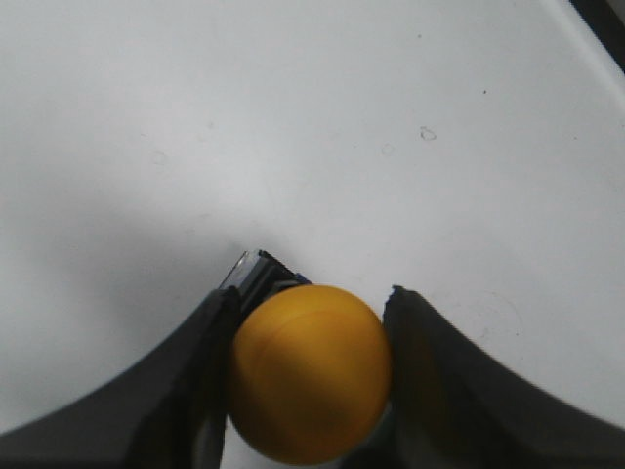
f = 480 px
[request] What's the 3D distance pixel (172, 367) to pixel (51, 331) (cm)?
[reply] 13 cm
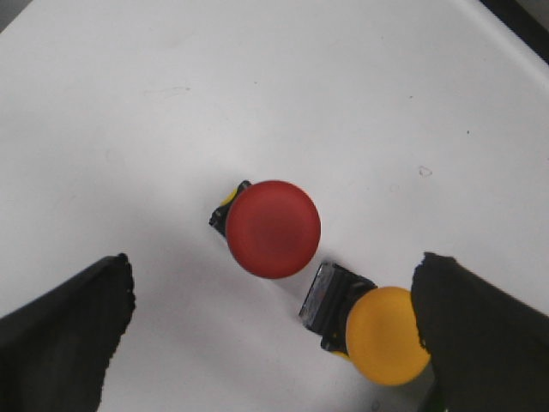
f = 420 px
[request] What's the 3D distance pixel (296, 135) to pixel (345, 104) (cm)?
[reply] 4 cm
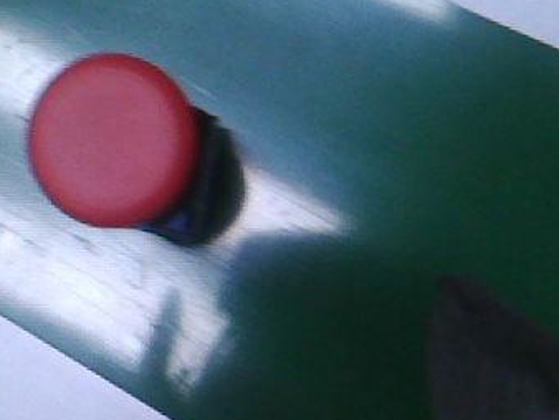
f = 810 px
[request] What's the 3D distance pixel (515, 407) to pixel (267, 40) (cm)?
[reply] 17 cm
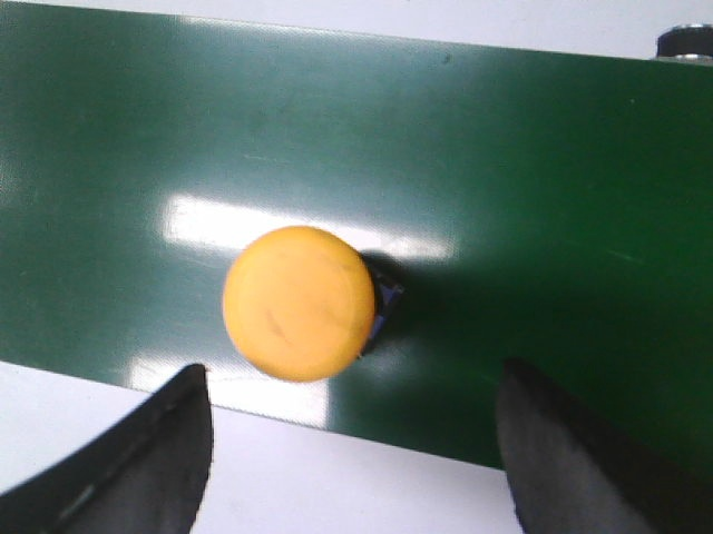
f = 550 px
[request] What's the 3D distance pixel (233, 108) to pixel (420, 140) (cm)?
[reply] 8 cm
